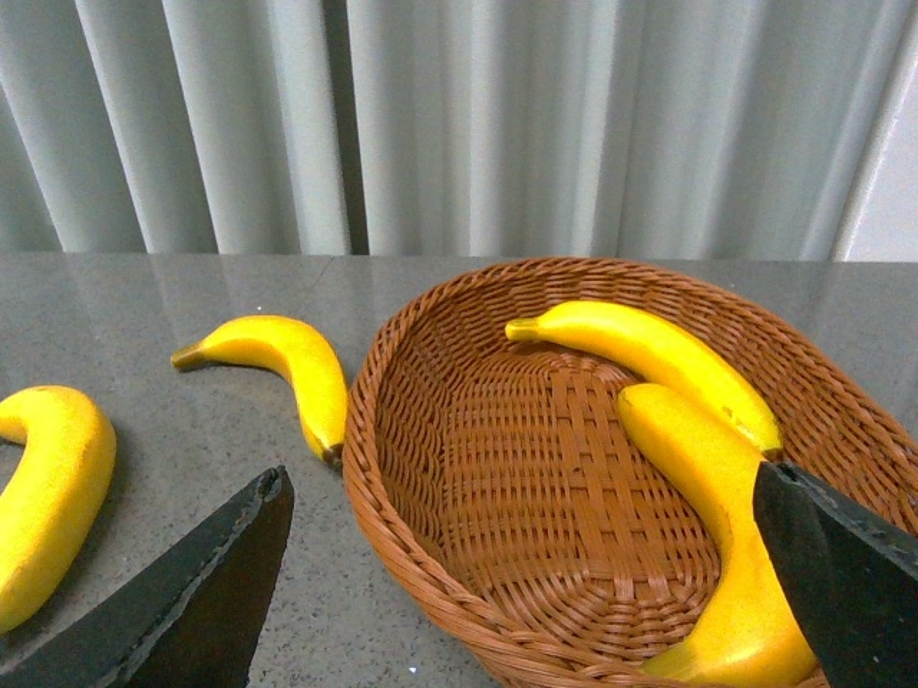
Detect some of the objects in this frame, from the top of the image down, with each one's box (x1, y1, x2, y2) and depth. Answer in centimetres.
- brown wicker basket: [344, 258, 918, 688]; 31.0 cm
- yellow banana: [505, 301, 782, 456]; 37.7 cm
- yellow banana: [171, 315, 347, 470]; 39.1 cm
- yellow banana: [617, 383, 816, 687]; 19.4 cm
- yellow banana: [0, 386, 116, 635]; 27.1 cm

